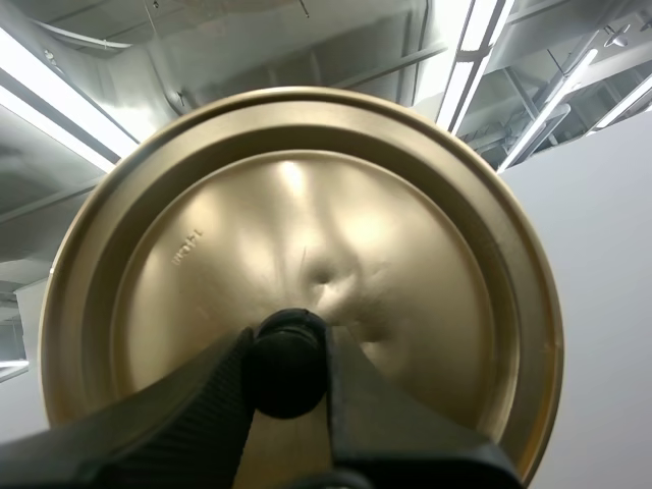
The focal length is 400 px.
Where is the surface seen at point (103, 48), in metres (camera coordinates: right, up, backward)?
(-1.147, 0.976, -1.956)

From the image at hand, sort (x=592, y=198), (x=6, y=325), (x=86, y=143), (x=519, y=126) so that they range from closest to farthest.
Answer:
1. (x=592, y=198)
2. (x=86, y=143)
3. (x=6, y=325)
4. (x=519, y=126)

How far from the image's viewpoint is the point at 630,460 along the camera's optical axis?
39.2 cm

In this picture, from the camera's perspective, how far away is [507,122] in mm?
4343

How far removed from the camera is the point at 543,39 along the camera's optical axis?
2.49m

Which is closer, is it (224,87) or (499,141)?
(224,87)

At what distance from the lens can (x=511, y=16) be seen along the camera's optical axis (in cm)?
220.3

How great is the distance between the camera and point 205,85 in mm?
2118

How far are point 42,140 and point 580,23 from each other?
10.513ft

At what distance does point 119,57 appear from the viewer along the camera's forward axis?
77.07 inches

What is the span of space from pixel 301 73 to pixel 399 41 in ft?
1.87

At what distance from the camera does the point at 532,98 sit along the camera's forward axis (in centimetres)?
382.6

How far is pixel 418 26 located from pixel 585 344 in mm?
2091

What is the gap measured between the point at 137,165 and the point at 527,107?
4.39 meters

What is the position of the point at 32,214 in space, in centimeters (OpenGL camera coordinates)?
(-199.1, 19.3, -259.1)

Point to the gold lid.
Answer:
(306,203)

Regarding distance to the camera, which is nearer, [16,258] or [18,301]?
[16,258]

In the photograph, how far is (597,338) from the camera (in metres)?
0.45
